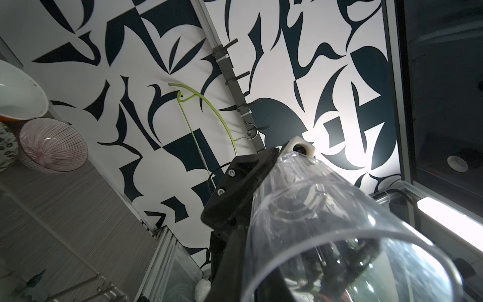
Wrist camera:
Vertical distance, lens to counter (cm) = 43.4
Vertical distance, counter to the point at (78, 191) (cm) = 0.0
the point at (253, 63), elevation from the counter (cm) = 53.2
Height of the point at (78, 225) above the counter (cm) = 0.0
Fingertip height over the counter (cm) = 40.8
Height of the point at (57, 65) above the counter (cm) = 5.4
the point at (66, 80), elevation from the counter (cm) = 5.0
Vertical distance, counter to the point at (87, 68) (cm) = 11.0
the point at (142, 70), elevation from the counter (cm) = 23.3
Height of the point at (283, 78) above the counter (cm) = 60.3
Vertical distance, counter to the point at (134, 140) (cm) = 9.9
